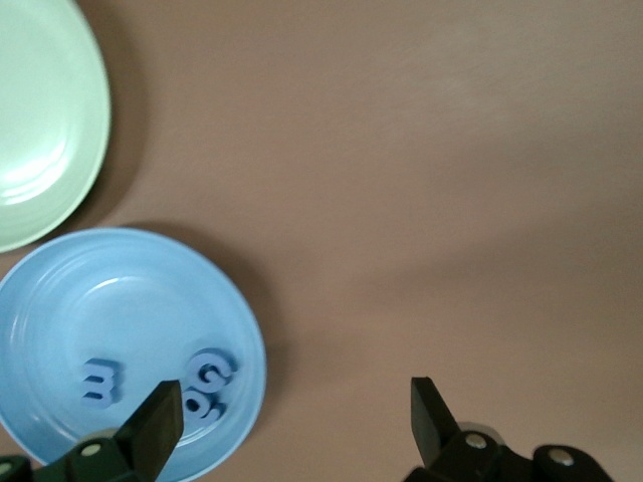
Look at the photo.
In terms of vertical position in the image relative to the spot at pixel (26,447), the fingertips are further up.
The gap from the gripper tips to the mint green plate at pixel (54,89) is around 25.5 cm.
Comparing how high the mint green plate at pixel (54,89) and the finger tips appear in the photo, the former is higher.
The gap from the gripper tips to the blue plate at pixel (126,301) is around 18.4 cm.
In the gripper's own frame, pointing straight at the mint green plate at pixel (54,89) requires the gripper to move up.
